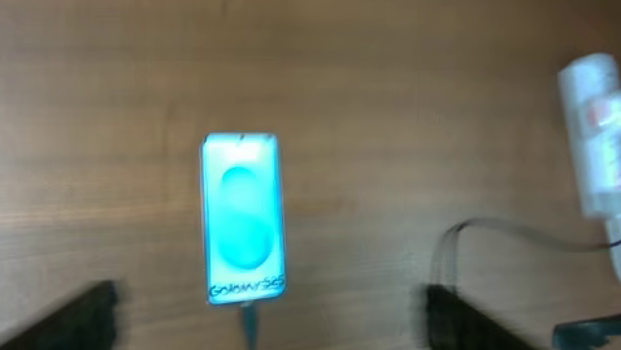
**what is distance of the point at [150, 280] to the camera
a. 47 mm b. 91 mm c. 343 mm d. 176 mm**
c

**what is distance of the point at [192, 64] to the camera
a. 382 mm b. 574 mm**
a

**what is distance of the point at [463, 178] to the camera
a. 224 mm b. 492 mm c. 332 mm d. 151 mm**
b

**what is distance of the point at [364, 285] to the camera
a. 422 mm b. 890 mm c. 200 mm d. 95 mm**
a

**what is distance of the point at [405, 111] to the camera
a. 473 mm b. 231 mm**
a

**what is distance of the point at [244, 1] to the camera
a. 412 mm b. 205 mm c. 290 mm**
a

